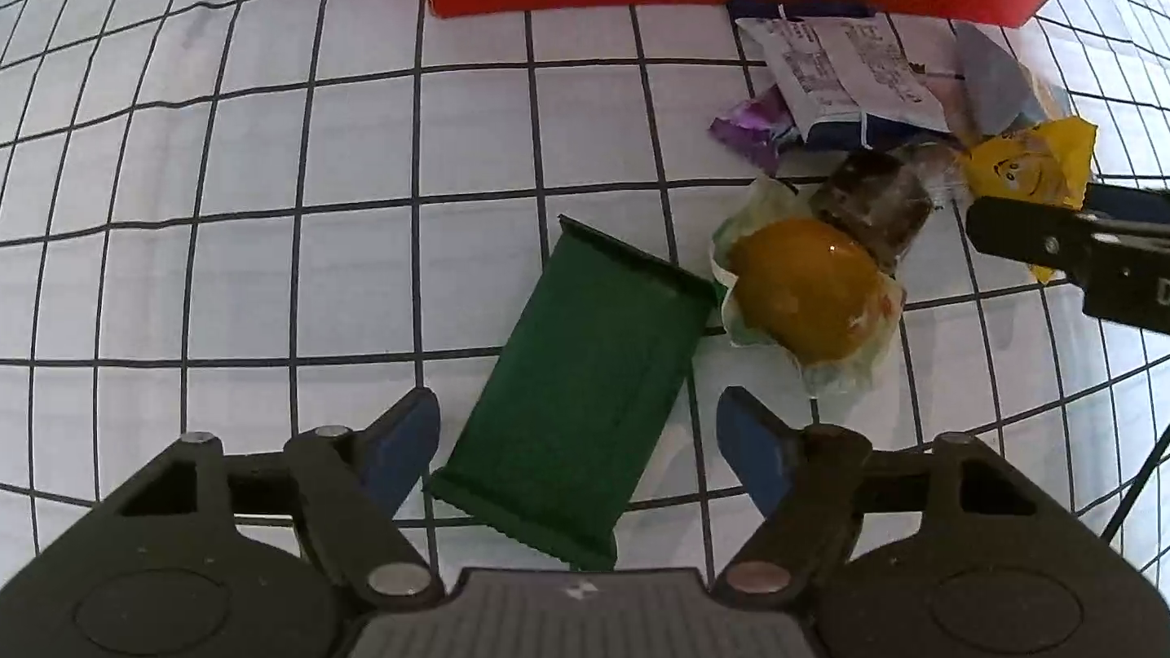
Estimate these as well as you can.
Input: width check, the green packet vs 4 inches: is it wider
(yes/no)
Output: No.
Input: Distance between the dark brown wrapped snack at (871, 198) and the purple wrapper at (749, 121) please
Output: 1.8 inches.
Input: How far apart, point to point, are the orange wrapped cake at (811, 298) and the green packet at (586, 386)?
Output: 2.5 inches.
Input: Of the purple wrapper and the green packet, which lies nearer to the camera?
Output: The green packet.
